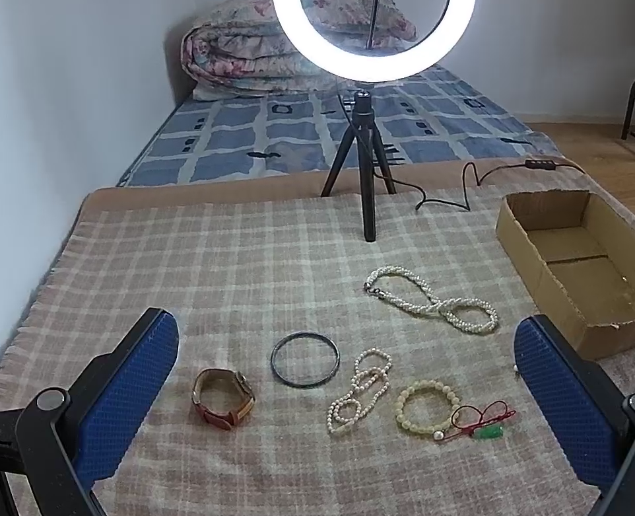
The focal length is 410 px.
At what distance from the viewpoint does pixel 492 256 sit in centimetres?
51.6

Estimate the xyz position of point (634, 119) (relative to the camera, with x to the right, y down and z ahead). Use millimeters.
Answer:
(1844, -736, 1730)

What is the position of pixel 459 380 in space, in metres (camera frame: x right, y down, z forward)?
(0.136, 0.123, 0.371)

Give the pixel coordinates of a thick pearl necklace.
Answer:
[433,300]

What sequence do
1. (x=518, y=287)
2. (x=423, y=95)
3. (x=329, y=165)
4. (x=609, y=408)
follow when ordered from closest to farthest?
1. (x=609, y=408)
2. (x=518, y=287)
3. (x=329, y=165)
4. (x=423, y=95)

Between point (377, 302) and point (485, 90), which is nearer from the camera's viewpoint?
point (377, 302)

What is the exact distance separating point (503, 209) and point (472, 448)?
32.4 cm

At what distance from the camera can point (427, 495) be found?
28.4 centimetres

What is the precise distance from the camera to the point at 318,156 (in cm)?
82.2

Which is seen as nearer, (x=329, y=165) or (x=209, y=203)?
(x=209, y=203)

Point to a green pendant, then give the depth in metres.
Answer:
(483,424), 0.329 metres

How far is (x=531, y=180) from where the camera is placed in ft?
2.214

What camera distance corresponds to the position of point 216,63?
1111 millimetres

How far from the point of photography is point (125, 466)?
1.005 feet

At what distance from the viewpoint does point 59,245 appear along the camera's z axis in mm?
566

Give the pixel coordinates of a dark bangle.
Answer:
(305, 359)

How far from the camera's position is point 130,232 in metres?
0.596

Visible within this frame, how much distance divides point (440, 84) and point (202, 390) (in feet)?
4.235

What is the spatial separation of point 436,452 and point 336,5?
3.857ft

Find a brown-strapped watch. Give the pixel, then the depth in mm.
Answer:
(222, 397), 373 mm

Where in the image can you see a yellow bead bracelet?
(427, 404)

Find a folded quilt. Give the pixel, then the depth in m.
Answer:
(242, 53), 1.110 m

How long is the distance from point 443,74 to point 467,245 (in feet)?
3.730
